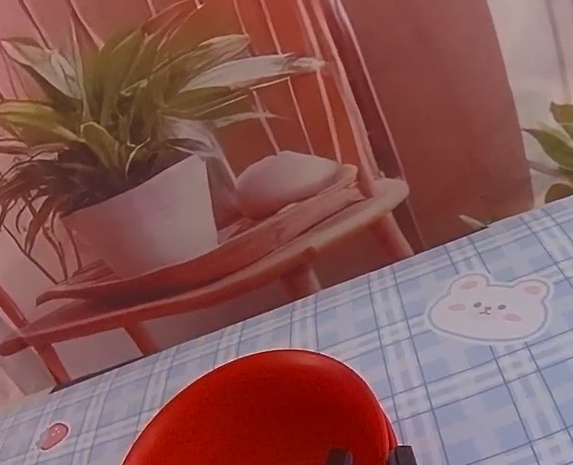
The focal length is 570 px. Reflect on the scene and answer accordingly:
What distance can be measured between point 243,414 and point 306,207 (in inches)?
13.88

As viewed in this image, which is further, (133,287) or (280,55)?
(133,287)

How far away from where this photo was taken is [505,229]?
13.56 inches

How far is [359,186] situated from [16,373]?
45.4 centimetres

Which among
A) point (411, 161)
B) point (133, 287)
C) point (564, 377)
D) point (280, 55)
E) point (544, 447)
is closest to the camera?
point (544, 447)

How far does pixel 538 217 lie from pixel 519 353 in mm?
120

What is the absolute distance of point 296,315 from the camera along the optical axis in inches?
14.38

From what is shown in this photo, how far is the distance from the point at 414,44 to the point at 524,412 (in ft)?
1.049

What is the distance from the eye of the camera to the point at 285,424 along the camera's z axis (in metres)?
0.172

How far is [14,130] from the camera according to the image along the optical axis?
463 mm

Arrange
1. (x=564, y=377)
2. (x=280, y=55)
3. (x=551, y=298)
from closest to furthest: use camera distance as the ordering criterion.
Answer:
(x=564, y=377), (x=551, y=298), (x=280, y=55)

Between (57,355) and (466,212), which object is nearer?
(466,212)

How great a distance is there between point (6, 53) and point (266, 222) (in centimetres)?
28.2

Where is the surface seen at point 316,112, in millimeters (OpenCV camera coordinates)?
(23, -101, 476)

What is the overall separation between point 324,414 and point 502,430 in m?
0.108

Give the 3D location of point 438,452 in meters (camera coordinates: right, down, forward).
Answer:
(0.065, 0.095, 0.230)

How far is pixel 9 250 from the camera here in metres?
0.531

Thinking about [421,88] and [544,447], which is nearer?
[544,447]

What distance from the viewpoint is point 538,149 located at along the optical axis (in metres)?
0.495

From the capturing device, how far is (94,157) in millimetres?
482

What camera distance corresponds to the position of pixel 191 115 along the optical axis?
46.9cm

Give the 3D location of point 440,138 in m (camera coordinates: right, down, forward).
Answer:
(0.133, -0.086, 0.490)

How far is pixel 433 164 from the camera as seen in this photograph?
1.658 feet
